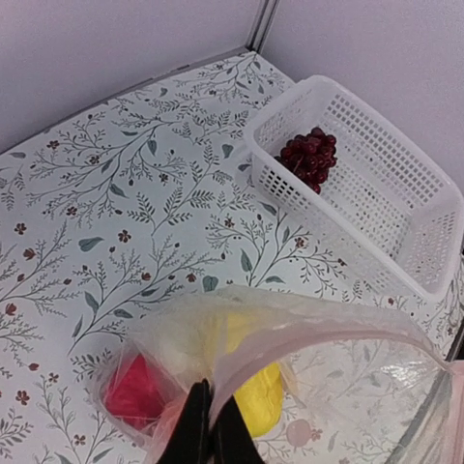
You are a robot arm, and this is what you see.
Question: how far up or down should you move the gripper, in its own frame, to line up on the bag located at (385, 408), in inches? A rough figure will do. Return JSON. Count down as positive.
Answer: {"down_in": 11}

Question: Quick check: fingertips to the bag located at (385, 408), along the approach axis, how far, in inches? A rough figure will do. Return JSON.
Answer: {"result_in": 6}

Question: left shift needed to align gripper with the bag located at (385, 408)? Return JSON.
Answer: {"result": false}

